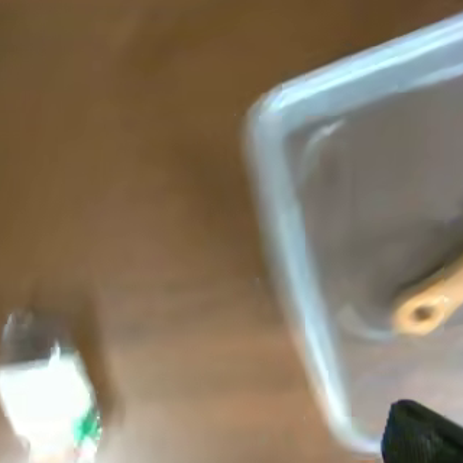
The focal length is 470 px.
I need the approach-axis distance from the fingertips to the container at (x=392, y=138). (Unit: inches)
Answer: Looks like 9.0 in.
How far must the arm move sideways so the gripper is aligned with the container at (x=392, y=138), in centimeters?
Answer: It comes to 14.1 cm right.
